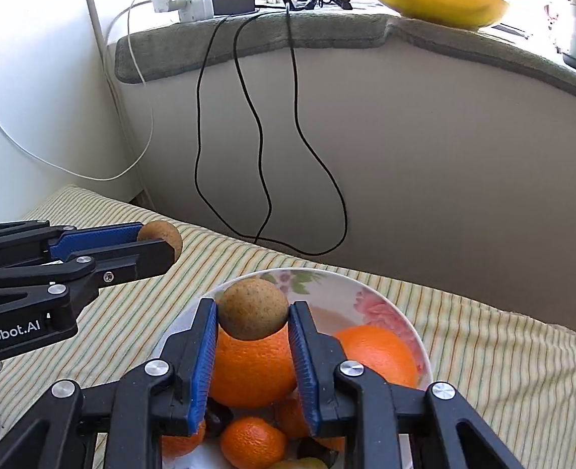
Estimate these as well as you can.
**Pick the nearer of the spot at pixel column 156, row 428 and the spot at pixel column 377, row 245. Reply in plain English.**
That would be the spot at pixel column 156, row 428.

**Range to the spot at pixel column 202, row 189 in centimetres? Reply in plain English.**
That's 49.4 cm.

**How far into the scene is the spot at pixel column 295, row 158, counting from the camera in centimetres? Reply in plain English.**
It's 39.5 cm away.

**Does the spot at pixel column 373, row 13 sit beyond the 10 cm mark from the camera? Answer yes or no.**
yes

